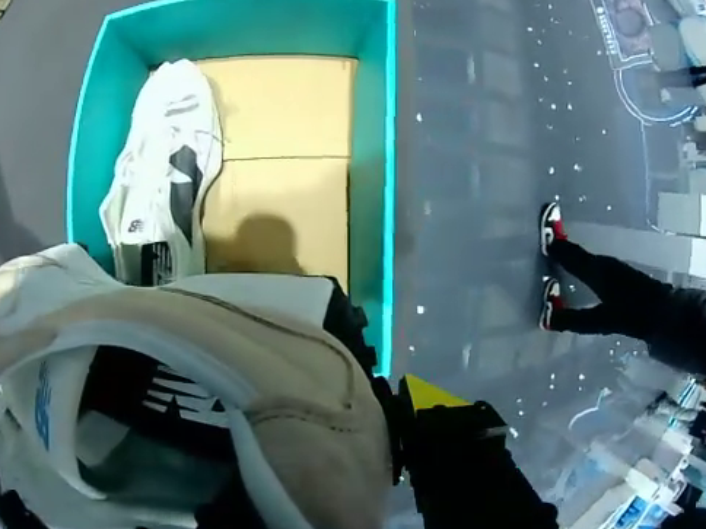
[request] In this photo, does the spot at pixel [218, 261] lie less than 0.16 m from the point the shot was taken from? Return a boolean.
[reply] False
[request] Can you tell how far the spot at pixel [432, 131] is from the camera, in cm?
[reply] Roughly 39.1 cm.
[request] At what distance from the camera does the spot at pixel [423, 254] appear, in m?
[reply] 0.417 m or so.
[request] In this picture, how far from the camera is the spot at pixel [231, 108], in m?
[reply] It's about 0.326 m away.
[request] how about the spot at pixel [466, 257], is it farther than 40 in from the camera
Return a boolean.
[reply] False
